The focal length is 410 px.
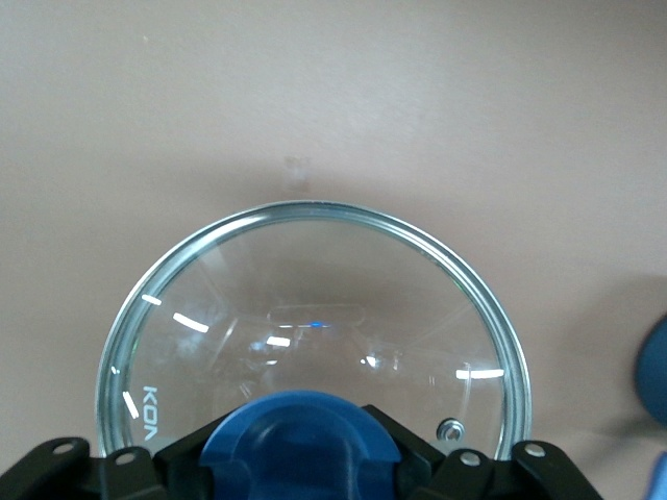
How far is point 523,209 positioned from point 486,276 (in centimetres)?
6.8

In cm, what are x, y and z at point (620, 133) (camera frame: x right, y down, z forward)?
(24.0, -10.2, 33.9)

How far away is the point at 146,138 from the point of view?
1.121ft

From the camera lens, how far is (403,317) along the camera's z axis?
0.362 m

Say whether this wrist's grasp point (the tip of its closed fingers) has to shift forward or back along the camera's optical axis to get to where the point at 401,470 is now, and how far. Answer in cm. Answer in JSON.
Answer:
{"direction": "back", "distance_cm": 6.1}

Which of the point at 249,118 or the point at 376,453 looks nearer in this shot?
the point at 376,453

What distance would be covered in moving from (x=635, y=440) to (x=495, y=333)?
374 mm

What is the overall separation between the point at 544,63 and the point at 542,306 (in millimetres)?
214

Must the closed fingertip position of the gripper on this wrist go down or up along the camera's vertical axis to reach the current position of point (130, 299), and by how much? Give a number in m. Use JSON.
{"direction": "up", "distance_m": 0.040}

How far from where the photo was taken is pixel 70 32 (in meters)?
0.321

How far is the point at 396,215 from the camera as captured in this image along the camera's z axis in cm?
35.8

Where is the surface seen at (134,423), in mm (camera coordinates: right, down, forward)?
(-112, 93, 222)

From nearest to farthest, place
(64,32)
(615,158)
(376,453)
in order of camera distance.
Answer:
(376,453) < (64,32) < (615,158)

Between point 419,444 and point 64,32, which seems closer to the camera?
point 419,444

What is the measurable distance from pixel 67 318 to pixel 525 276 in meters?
0.437

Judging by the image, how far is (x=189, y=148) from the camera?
34.4 cm

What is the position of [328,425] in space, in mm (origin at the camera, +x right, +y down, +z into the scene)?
(-3, 55, 128)

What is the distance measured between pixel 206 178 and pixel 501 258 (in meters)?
0.273

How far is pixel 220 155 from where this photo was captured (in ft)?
1.133

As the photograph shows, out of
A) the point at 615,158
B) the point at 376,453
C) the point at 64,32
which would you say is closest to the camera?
the point at 376,453

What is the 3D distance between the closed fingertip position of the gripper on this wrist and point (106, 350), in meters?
0.111

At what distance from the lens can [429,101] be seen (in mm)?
333

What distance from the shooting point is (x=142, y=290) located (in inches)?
7.86

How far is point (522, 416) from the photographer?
180 millimetres

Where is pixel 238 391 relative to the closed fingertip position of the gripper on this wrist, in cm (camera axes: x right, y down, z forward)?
(-7.7, 5.9, 19.3)

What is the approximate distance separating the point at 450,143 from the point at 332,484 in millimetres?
291
